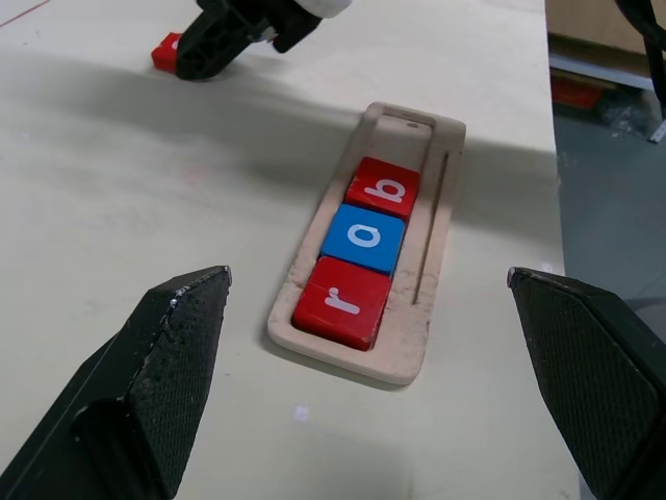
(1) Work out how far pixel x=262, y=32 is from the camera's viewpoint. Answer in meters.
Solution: 0.245 m.
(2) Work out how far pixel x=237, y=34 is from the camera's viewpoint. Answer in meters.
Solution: 0.247 m.
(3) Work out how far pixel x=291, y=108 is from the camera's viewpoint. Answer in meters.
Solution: 0.258 m.
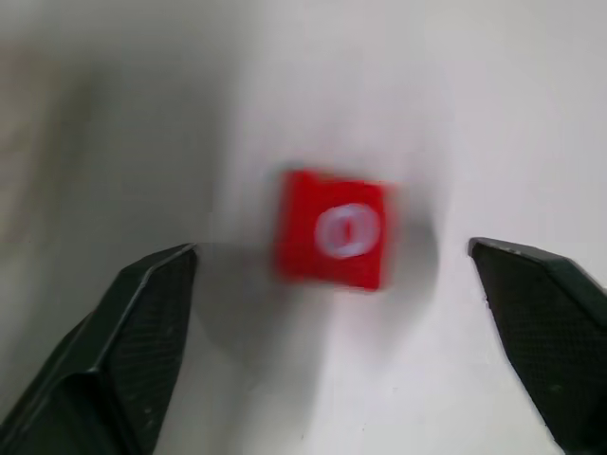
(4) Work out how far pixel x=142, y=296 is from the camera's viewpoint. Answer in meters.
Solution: 0.067 m.
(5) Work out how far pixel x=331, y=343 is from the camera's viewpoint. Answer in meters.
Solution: 0.115 m.
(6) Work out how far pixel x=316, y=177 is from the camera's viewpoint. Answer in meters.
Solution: 0.108 m.
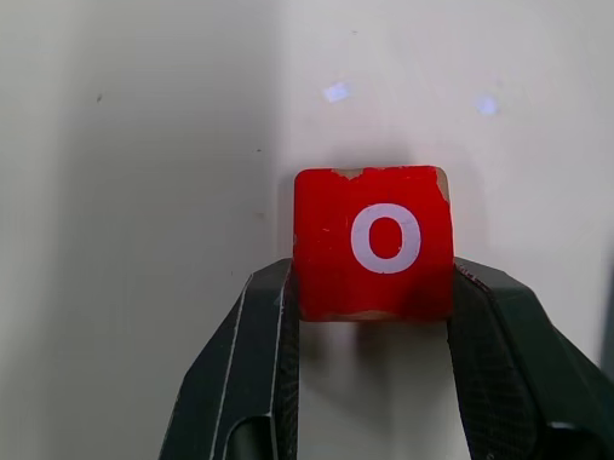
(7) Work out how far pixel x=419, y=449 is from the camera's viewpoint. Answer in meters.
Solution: 0.098 m.
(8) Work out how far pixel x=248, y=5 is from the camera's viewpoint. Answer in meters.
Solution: 0.128 m.
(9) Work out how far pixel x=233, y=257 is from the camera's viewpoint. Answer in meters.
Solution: 0.107 m.
